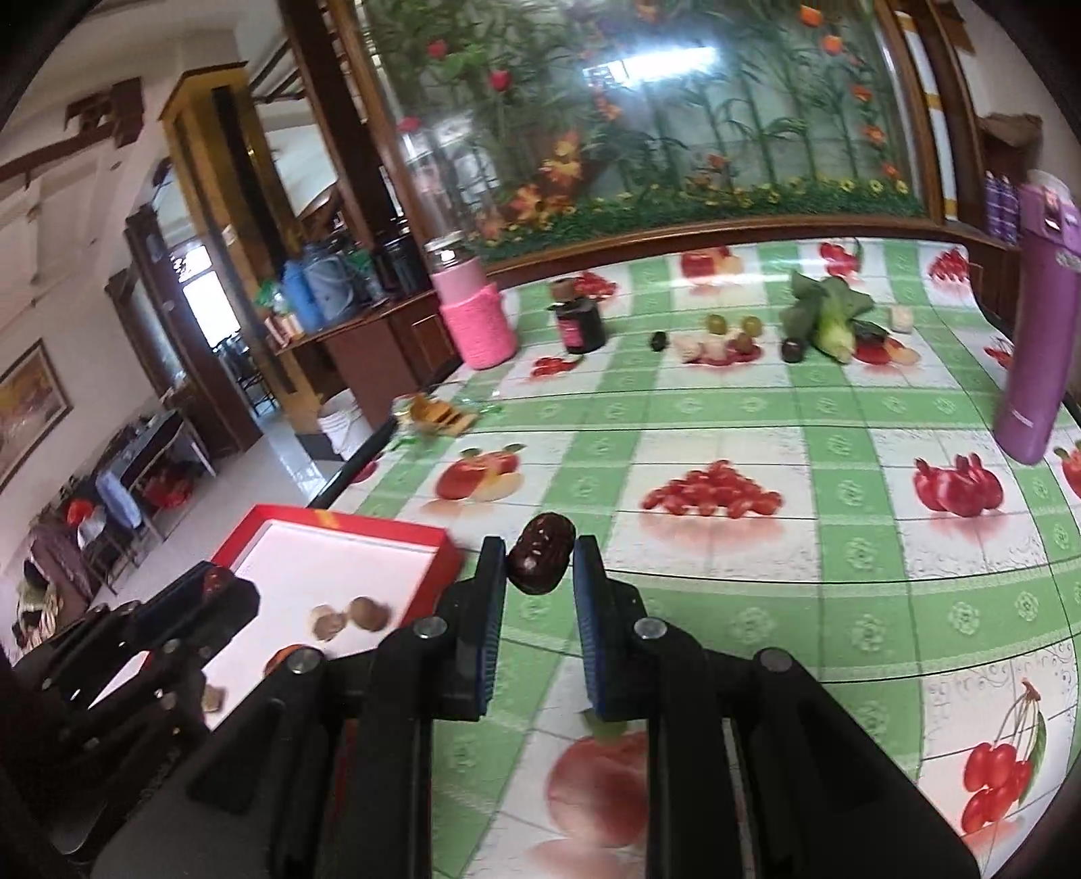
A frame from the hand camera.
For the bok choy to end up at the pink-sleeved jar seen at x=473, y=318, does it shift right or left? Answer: Left
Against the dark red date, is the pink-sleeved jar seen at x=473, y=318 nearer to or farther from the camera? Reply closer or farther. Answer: Farther
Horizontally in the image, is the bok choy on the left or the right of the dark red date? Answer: Right
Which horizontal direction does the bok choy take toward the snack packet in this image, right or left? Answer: Left
